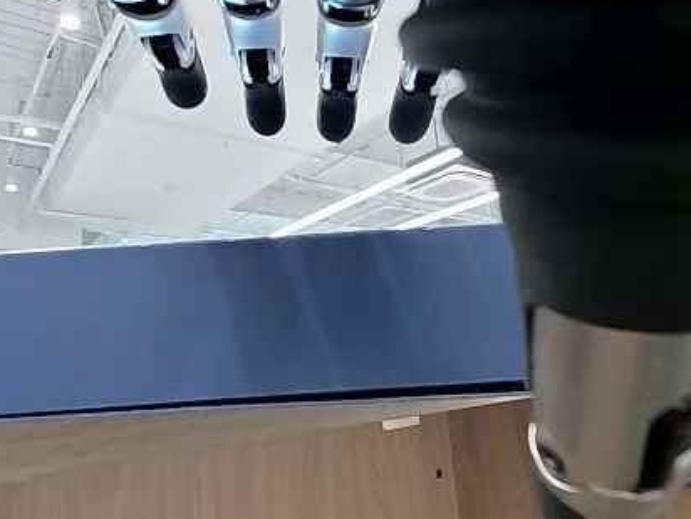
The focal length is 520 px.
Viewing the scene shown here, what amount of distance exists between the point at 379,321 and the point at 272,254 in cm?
2.6

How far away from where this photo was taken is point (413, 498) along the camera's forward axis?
59.2cm

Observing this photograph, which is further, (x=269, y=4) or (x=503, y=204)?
(x=269, y=4)

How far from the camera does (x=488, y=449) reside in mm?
619

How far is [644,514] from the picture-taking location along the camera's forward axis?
3.00 inches

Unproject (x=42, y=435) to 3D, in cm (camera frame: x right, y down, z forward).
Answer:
(-7.3, 4.2, 12.0)

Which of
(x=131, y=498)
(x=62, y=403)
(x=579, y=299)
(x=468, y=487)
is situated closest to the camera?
(x=579, y=299)

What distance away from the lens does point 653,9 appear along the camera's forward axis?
0.146ft

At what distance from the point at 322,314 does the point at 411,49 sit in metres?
0.06

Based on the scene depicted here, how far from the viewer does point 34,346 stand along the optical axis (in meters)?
0.10

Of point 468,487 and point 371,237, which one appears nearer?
point 371,237

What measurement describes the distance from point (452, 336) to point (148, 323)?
61 millimetres

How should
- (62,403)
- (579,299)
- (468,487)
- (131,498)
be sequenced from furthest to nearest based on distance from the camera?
(468,487) → (131,498) → (62,403) → (579,299)

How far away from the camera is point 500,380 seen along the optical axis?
10.8cm

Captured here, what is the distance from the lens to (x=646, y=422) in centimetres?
6.7

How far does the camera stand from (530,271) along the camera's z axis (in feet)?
0.22

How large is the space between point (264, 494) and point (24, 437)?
1.286 ft

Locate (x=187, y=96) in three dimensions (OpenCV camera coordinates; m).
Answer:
(-0.053, -0.055, 0.170)

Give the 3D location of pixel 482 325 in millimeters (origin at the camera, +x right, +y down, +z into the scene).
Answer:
(27, 13, 110)

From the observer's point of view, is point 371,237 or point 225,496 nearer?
point 371,237

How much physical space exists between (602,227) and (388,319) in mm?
57

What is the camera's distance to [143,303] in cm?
10.3
